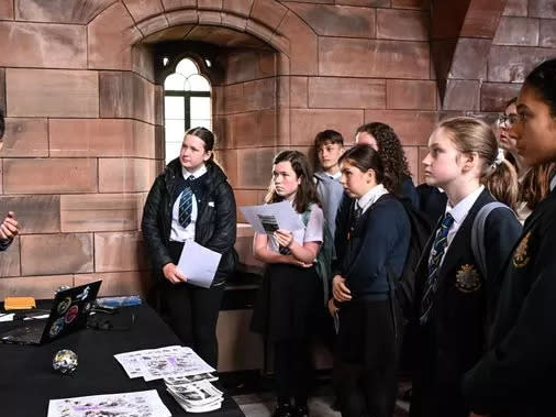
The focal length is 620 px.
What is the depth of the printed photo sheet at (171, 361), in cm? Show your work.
Endpoints: (114, 356), (215, 371)
Physical size ~ 33.9 cm
Size in the image = sqrt((215 - 114)**2 + (371 - 356)**2) = 102 px
Distance from the camera = focal length * physical size / size in the image = 620 * 33.9 / 102 = 206.1 cm
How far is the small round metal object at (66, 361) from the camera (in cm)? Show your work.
Endpoints: (52, 361), (78, 361)
Physical size ~ 8.3 cm
Size in the image = 78 - 52 = 26 px
Distance from the camera = focal length * physical size / size in the image = 620 * 8.3 / 26 = 197.9 cm
